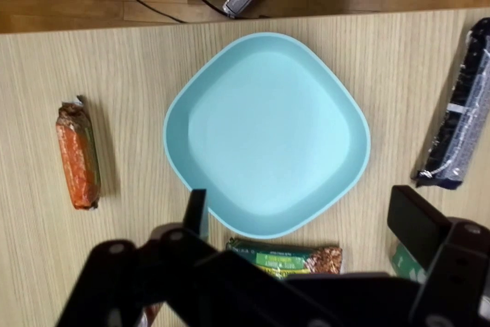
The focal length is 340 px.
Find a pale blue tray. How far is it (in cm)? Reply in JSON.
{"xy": [269, 133], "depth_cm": 36.4}
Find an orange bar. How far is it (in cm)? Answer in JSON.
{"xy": [77, 157], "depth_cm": 36.6}
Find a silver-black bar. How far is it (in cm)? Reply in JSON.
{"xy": [468, 107], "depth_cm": 30.9}
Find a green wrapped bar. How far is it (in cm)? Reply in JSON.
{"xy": [281, 258], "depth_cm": 37.3}
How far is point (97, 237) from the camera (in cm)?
43.2
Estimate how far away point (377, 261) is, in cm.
37.9
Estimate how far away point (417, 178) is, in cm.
34.2
